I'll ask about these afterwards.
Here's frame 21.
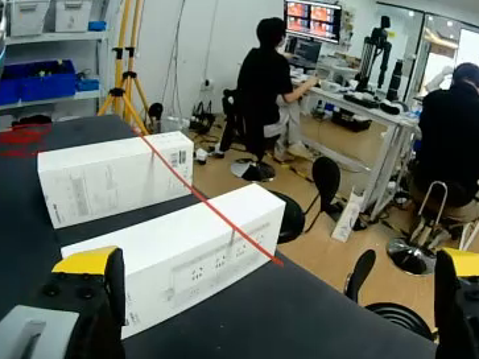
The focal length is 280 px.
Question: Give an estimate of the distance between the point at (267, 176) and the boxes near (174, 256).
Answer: A straight line from the point at (267, 176) to the boxes near (174, 256) would be 6.4 ft long.

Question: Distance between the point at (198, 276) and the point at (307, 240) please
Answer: Between the point at (198, 276) and the point at (307, 240), the distance is 4.6 ft.

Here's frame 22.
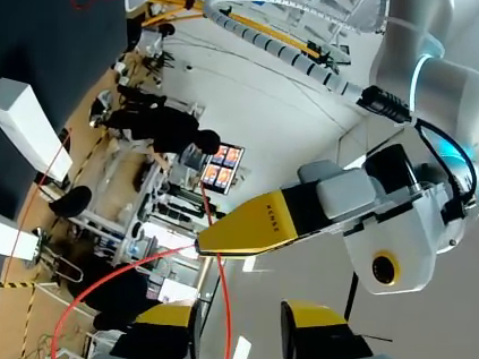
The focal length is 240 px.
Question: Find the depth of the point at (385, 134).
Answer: Along the camera's viewing axis, the point at (385, 134) is 6.9 ft out.

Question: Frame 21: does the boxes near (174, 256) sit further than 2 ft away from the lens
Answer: no

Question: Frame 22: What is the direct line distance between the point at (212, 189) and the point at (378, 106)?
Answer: The segment joining the point at (212, 189) and the point at (378, 106) has a length of 8.3 ft.

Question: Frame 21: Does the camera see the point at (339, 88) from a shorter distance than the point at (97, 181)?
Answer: no

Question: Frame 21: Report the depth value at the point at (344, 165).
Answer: The point at (344, 165) has a depth from the camera of 8.3 ft.

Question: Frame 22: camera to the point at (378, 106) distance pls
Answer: The estimated depth of the point at (378, 106) from the camera is 0.4 ft.

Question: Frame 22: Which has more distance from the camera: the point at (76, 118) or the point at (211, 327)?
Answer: Comparing how far the point at (211, 327) and the point at (76, 118) are from the camera, the farther is the point at (211, 327).

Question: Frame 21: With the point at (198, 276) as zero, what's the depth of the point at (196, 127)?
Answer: The front-to-back separation from the point at (198, 276) back to the point at (196, 127) is 8.0 ft.

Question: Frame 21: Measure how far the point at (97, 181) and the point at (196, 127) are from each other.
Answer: A straight line from the point at (97, 181) to the point at (196, 127) would be 7.9 ft long.

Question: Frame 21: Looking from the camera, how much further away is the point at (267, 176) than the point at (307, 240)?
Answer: From the viewpoint, the point at (267, 176) is farther than the point at (307, 240) by approximately 2.0 ft.

